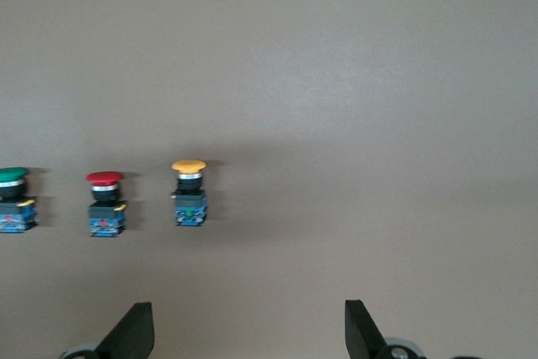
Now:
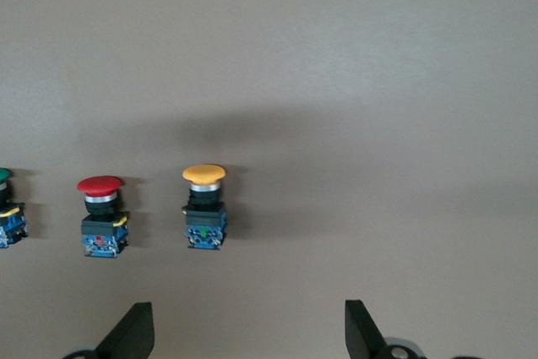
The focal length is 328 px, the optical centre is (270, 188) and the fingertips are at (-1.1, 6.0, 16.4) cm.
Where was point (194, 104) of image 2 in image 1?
[182, 113]
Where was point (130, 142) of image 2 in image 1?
[129, 144]
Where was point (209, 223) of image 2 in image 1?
[194, 204]
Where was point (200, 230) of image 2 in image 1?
[186, 211]
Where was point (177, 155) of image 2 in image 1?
[167, 153]
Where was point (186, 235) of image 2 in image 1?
[174, 216]
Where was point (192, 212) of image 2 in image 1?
[180, 196]
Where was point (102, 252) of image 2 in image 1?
[105, 232]
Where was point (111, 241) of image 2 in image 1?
[112, 223]
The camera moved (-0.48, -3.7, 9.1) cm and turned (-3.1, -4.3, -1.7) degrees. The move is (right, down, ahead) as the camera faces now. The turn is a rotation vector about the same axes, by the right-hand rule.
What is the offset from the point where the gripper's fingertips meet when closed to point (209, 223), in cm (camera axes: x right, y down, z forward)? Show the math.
Match in image 1: (194, 204)
Lens distortion: small
Corrected for the turn = (194, 204) rotated by (3.1, 4.3, 1.7) degrees = (219, 184)
Parallax in y = 184 − 223 = -39 px
Pixels from centre = 184 − 188 = -4 px
Depth = (focal length × move down − pixels from centre × move ahead) ÷ parallax = (328 × (-3.7) − (-4) × 9.1) ÷ (-39) = (-1213.6 − (-36.4)) ÷ (-39) = -1177.2 ÷ (-39) = 30.2 cm
Right of the camera = (x − centre x) × depth ÷ focal length = (209 − 270) × 30.2 ÷ 328 = -5.6 cm
Down from the camera = (y − centre y) × depth ÷ focal length = (223 − 188) × 30.2 ÷ 328 = 3.2 cm
Offset = (right, down, depth) − fingertips = (-5.6, 3.2, 30.2) − (-1.1, 6.0, 16.4) = (-4.5, -2.8, 13.8) cm
Between the fingers? no
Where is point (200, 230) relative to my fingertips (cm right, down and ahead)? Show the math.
Match in image 1: (186, 211)
Lens distortion: small
Corrected for the turn = (186, 211) rotated by (3.1, 4.3, 1.7) degrees = (212, 191)
Parallax in y = 191 − 230 = -39 px
Pixels from centre = 191 − 188 = 3 px
Depth = (focal length × move down − pixels from centre × move ahead) ÷ parallax = (328 × (-3.7) − 3 × 9.1) ÷ (-39) = (-1213.6 − 27.3) ÷ (-39) = -1240.9 ÷ (-39) = 31.8 cm
Right of the camera = (x − centre x) × depth ÷ focal length = (200 − 270) × 31.8 ÷ 328 = -6.8 cm
Down from the camera = (y − centre y) × depth ÷ focal length = (230 − 188) × 31.8 ÷ 328 = 4.1 cm
Offset = (right, down, depth) − fingertips = (-6.8, 4.1, 31.8) − (-1.1, 6.0, 16.4) = (-5.7, -1.9, 15.4) cm
Between the fingers? no
